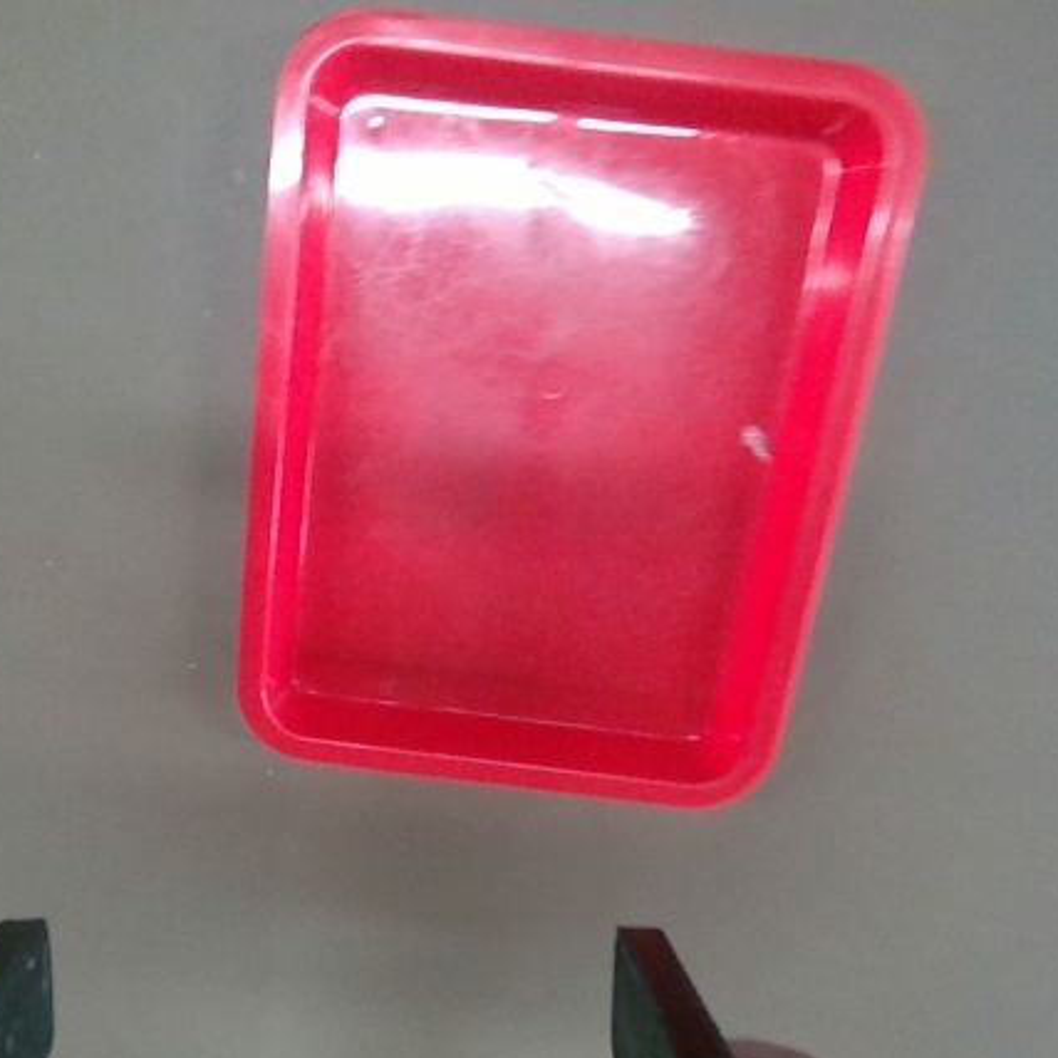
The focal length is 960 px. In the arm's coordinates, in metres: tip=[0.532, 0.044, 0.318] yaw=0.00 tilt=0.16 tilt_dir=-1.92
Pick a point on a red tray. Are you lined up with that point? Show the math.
Red tray: pixel (583, 271)
Spot straight below the gripper: (412, 546)
Error right in the picture ≈ 0.078 m
Error up in the picture ≈ 0.128 m
Picture right, in the arm's axes = (cos(yaw), sin(yaw)) = (cos(0.00), sin(0.00)) = (1.000, 0.000)
Picture up, in the arm's axes = (-sin(yaw), cos(yaw)) = (0.000, 1.000)
Move = error right × picture right + error up × picture up = 0.078 × (1.000, 0.000) + 0.128 × (0.000, 1.000) = (0.078, 0.128) m
Target = tip + move = (0.532, 0.044) + (0.078, 0.128) = (0.610, 0.172) m
Length of the move = √(0.078² + 0.128²) = 0.150 m
Lined up (within 0.02 m)? 0.150 ≥ 0.02, so no
